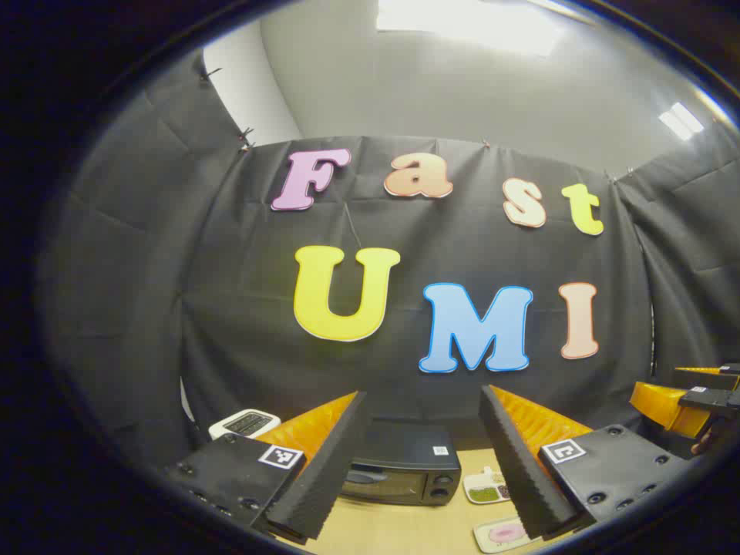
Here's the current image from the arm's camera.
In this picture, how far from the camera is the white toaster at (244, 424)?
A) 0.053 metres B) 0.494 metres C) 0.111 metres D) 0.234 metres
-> B)
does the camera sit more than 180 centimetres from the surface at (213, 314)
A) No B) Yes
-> A)
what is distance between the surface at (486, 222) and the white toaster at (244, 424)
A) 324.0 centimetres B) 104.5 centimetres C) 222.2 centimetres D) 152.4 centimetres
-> B)
